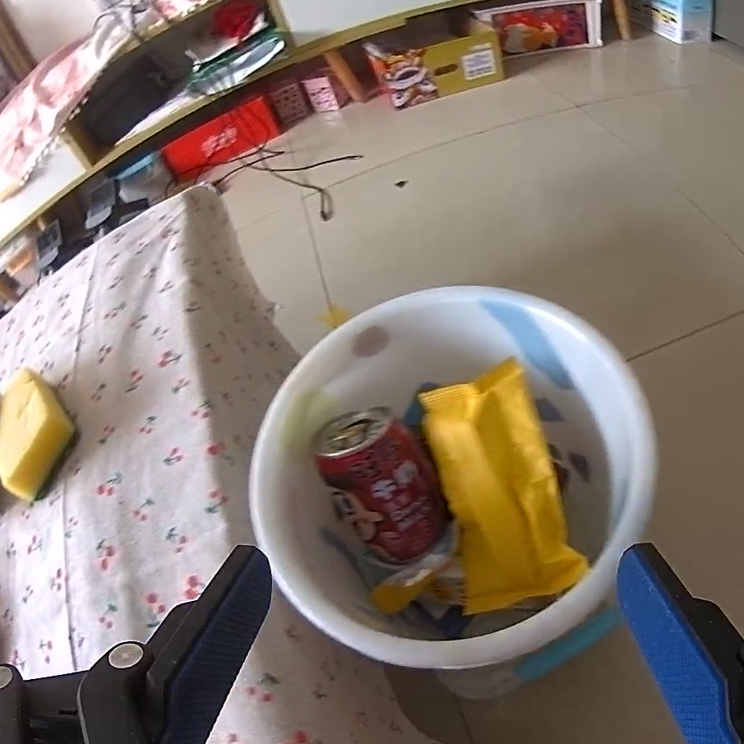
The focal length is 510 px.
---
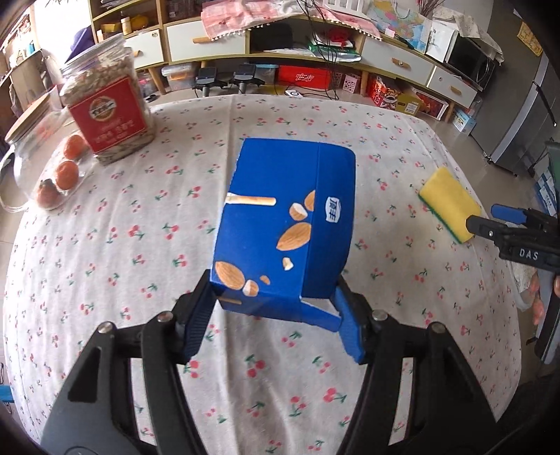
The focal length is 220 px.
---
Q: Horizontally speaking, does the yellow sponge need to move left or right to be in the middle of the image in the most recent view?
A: Left.
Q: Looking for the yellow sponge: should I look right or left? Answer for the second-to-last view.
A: Left.
